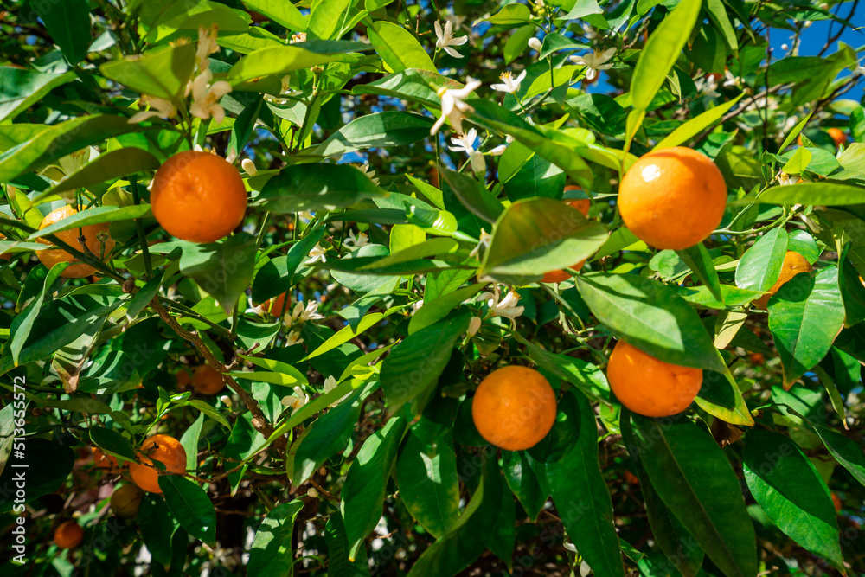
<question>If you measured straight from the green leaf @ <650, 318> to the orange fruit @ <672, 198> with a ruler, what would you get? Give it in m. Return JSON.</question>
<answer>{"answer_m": 0.075}</answer>
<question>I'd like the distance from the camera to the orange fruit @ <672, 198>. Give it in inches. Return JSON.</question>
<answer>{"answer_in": 16.7}</answer>
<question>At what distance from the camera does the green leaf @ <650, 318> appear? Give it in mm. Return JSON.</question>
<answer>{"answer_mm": 448}</answer>
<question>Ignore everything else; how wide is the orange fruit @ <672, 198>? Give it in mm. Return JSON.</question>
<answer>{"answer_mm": 65}</answer>
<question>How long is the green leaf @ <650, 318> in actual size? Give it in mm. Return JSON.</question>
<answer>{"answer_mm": 106}</answer>
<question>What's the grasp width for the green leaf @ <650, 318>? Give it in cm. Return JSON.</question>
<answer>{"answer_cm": 4.2}</answer>
